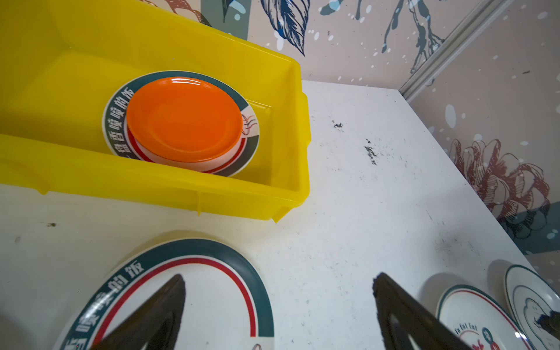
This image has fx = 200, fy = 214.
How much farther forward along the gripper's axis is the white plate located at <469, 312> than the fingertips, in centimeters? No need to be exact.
12cm more.

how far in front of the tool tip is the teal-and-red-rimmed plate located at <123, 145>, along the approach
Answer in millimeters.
The teal-and-red-rimmed plate located at <123, 145> is 167mm ahead.

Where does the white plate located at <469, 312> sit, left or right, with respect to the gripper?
Pretty sure it's right.

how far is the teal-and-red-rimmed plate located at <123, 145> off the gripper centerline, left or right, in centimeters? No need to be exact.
19cm to the left, more or less.

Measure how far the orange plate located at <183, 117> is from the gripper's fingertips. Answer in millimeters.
Around 262mm, I'd say.

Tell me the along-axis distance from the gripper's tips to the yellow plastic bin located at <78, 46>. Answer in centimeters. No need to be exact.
Around 28cm to go.

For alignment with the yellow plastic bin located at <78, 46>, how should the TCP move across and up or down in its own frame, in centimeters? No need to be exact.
You'd move 29cm to the left and 11cm up.

